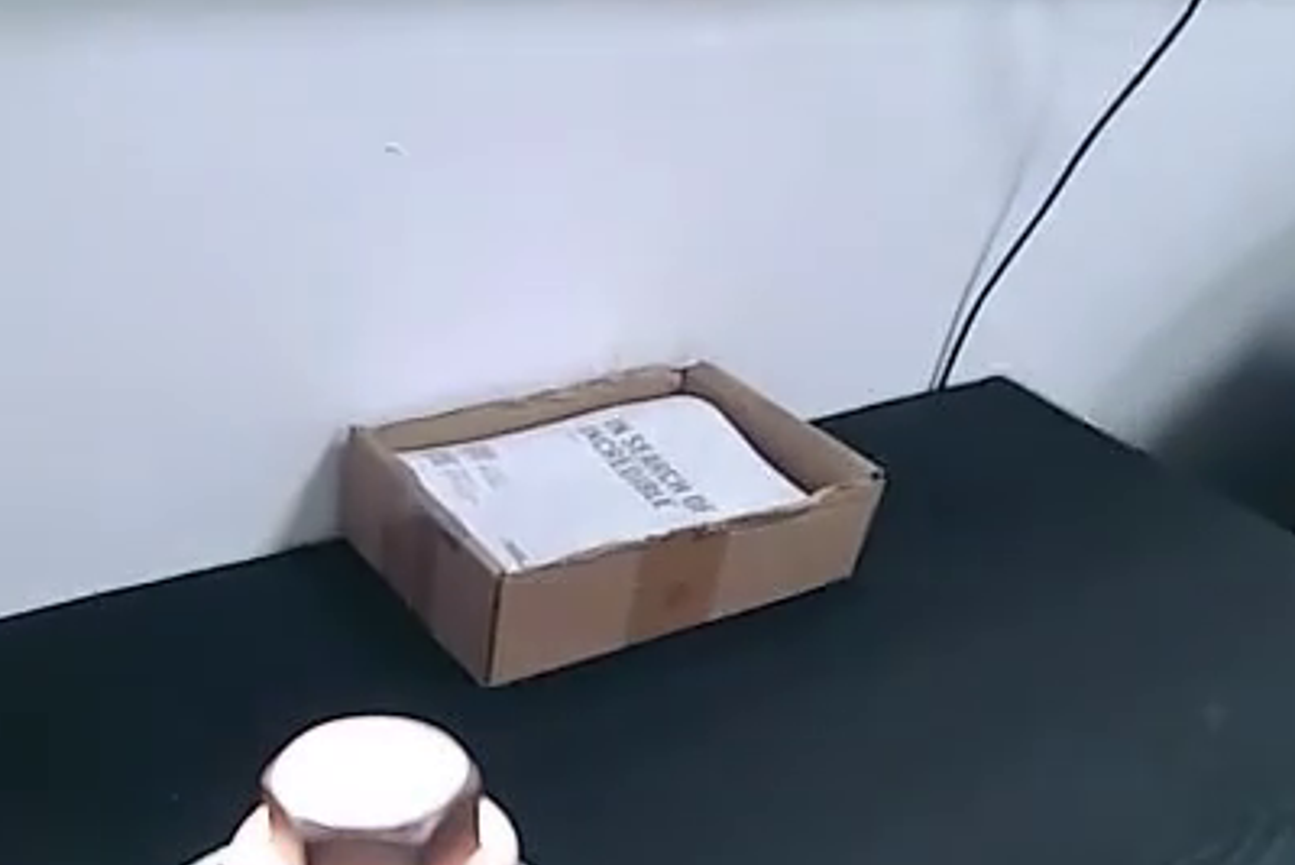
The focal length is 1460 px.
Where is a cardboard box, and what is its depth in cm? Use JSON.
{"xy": [509, 626], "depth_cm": 49.7}
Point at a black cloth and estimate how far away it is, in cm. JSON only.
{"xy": [1108, 837], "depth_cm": 50.1}
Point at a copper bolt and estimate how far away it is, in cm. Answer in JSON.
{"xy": [373, 853], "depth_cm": 10.2}
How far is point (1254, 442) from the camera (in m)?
1.037
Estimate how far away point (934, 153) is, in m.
0.668
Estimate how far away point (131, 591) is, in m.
0.532
